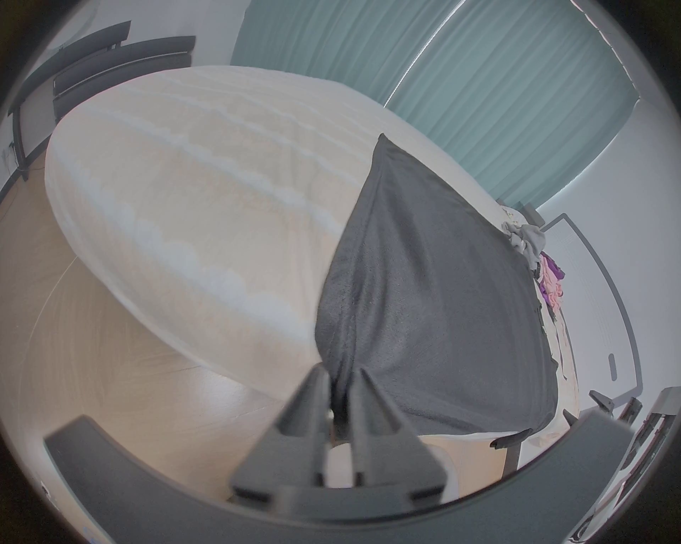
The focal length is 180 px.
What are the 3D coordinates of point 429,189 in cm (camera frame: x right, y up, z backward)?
(15.8, 14.7, -29.1)

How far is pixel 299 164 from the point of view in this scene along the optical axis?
0.497ft

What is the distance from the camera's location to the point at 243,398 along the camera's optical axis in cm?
37.2

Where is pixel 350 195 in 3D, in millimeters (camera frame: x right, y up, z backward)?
(9, 71, -163)

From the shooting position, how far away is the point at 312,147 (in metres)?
0.178

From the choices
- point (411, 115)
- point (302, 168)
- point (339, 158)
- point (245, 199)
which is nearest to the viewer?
point (245, 199)

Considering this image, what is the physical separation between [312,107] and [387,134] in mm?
202

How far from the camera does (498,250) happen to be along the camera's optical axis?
33.9 centimetres

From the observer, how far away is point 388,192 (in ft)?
0.695

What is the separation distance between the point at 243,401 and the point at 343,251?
18.80 inches

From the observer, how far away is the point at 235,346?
88mm

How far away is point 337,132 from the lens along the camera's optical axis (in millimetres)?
237

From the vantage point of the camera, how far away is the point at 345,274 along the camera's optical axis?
4.77 inches

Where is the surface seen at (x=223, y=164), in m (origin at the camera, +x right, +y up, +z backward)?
(-0.088, 0.082, -0.113)

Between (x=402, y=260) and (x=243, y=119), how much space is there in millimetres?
228

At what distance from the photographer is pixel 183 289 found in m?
0.079

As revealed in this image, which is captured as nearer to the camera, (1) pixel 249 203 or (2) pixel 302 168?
(1) pixel 249 203

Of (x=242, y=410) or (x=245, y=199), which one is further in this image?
(x=242, y=410)

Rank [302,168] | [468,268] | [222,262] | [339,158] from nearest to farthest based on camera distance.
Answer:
1. [222,262]
2. [302,168]
3. [339,158]
4. [468,268]

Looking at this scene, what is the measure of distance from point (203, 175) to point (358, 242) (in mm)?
124

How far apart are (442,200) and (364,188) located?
0.200m

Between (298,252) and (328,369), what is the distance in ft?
0.222

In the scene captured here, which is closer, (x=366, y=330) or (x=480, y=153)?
(x=366, y=330)
